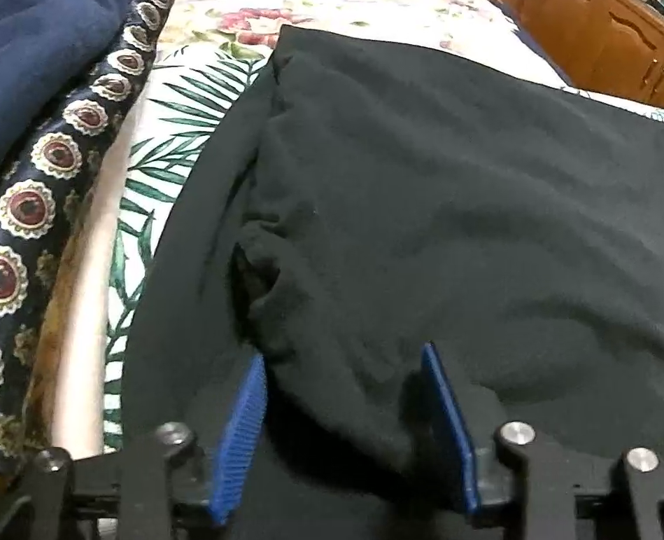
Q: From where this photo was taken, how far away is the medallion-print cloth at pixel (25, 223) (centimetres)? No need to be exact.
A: 8
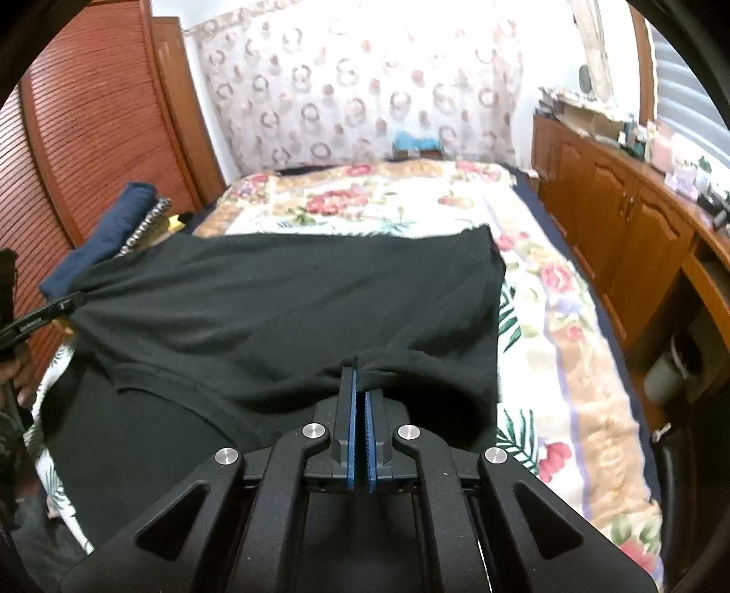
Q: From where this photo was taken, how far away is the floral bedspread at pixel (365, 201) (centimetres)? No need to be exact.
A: 100
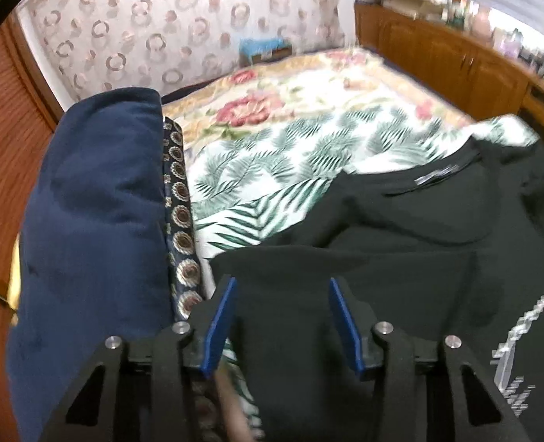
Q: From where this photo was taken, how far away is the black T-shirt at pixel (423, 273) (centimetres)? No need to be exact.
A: 15
